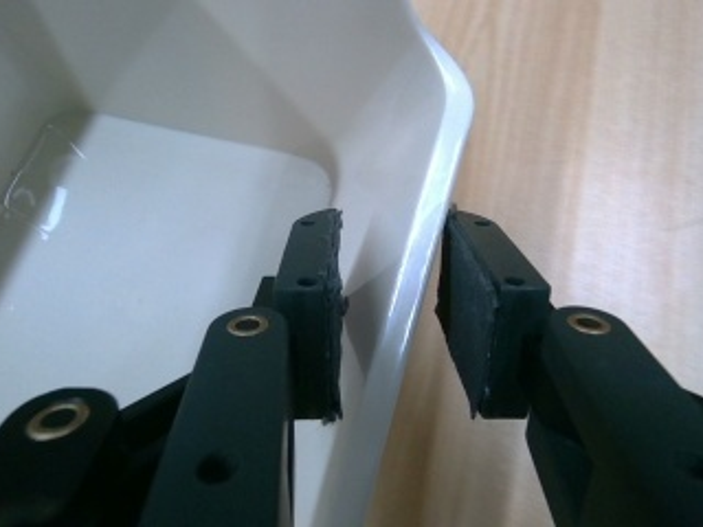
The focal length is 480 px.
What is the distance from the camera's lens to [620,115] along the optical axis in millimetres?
156

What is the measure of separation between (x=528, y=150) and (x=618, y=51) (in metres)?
0.05

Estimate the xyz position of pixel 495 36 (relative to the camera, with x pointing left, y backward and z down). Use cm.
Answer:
(-5.3, -17.6, -8.5)

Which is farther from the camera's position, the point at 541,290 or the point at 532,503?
the point at 532,503

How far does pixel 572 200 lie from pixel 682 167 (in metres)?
0.04

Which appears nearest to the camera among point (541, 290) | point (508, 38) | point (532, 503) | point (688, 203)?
point (541, 290)

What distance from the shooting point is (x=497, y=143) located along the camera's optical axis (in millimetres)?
160

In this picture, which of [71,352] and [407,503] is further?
[71,352]

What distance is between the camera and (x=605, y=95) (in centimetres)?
15.9

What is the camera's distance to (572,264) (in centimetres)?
14.2

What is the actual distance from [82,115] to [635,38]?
0.20m

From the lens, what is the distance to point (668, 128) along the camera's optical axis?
0.496 feet

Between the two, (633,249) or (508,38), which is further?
(508,38)

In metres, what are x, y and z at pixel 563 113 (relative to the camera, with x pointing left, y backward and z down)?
(-0.072, -0.160, -0.051)

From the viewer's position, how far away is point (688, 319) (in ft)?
0.43

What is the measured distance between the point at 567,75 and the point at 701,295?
85 millimetres

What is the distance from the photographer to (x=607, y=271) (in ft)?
0.46

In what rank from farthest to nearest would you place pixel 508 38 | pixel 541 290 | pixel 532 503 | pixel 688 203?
pixel 508 38 → pixel 688 203 → pixel 532 503 → pixel 541 290

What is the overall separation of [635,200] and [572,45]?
0.06 meters

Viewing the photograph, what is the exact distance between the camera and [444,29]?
181 mm

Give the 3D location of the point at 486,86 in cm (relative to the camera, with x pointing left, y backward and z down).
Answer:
(-4.8, -16.8, -6.3)

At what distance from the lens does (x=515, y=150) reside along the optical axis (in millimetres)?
158
